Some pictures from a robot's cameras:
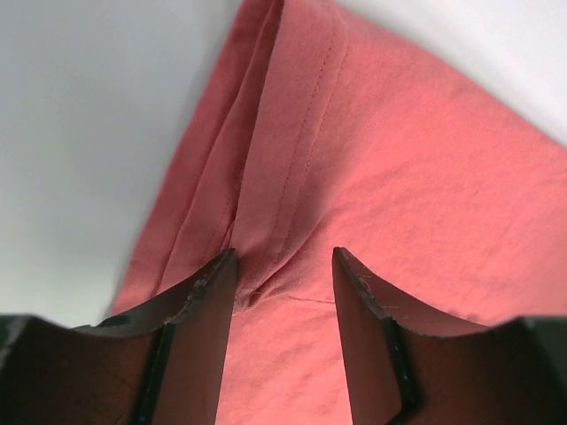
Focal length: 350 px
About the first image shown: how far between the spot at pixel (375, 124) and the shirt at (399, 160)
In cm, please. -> 2.5 cm
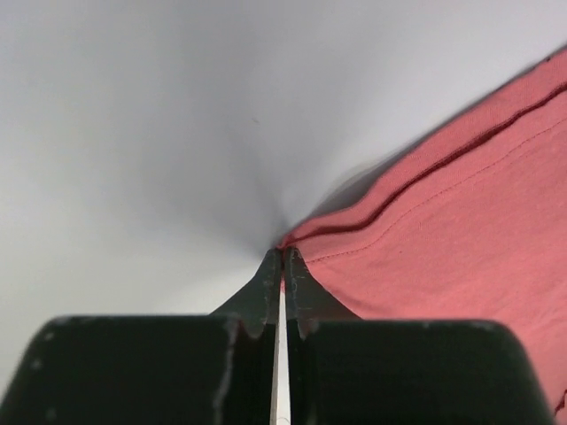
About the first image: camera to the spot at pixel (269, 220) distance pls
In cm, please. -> 14.6 cm
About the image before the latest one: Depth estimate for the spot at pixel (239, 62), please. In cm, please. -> 11.9 cm
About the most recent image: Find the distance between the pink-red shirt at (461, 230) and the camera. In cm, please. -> 17.4 cm
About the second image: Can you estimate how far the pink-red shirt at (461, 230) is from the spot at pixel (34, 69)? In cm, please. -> 18.4 cm
